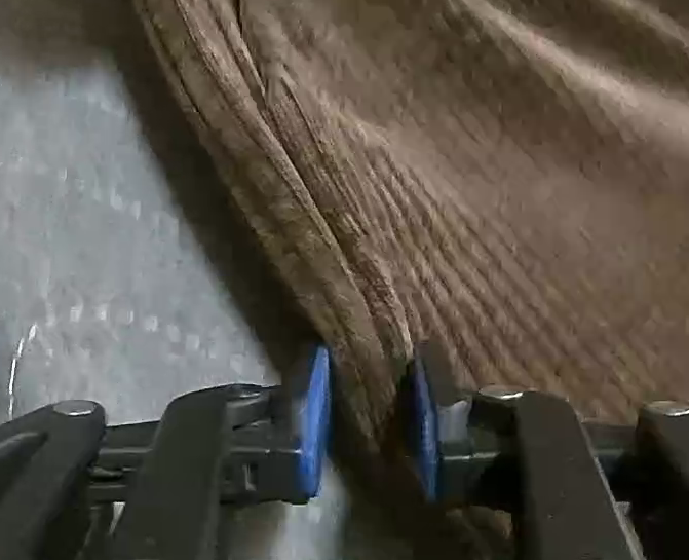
camera range to the spot at (224, 265) - 18.1 cm
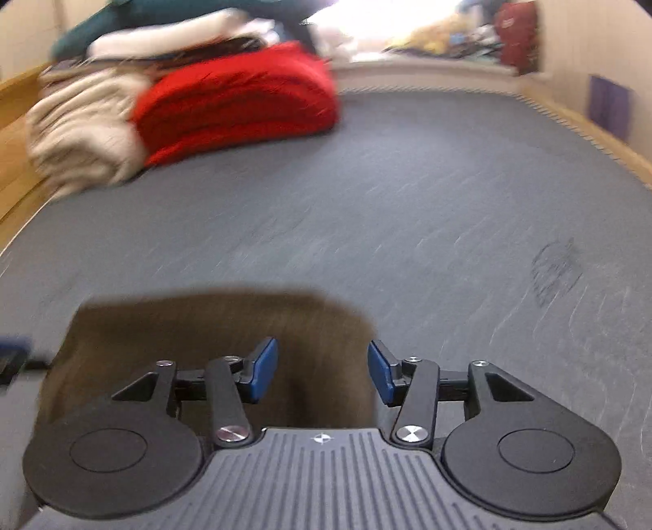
camera range to the spot at (490, 193) - 44.2 cm
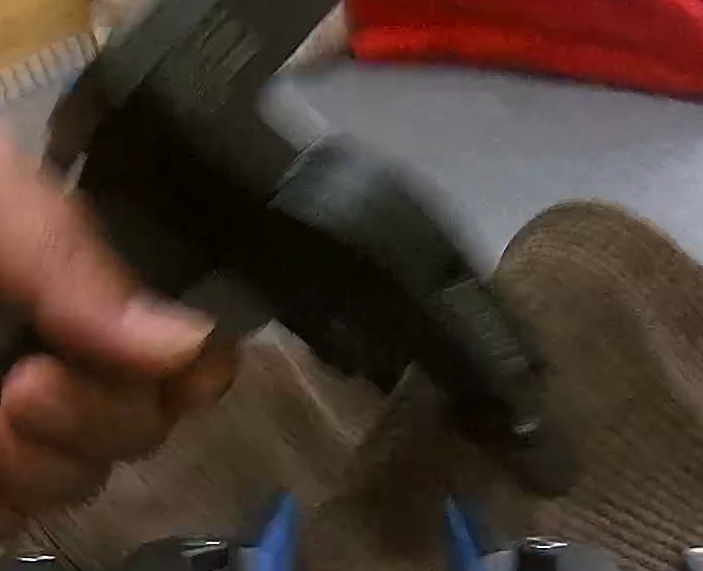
camera range to the spot at (240, 148) - 14.3 cm
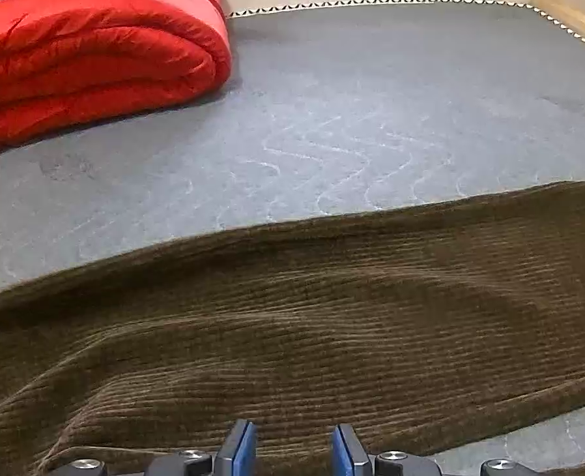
camera range to the spot at (58, 263) - 49.1 cm
